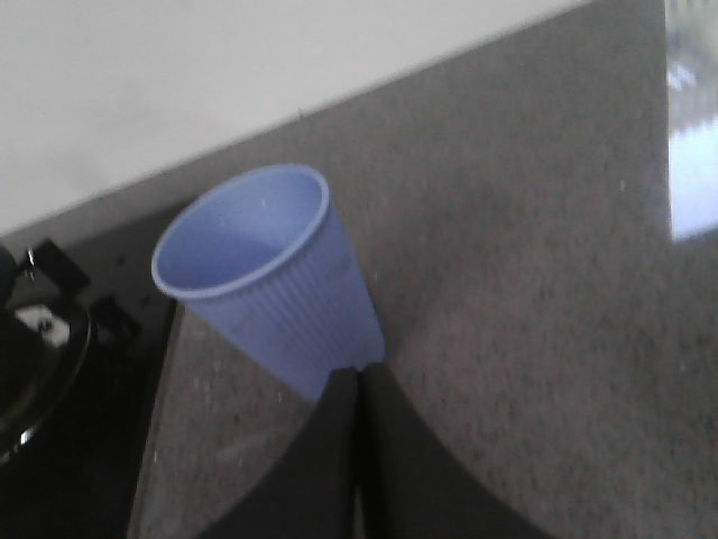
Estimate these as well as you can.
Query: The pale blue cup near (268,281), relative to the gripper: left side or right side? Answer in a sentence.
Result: The answer is left.
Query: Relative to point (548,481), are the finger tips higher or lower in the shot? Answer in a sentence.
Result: The finger tips are higher in the shot.
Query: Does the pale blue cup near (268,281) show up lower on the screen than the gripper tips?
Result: No.
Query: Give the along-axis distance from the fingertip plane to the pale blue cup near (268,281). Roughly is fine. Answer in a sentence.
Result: That'd be 87 mm.
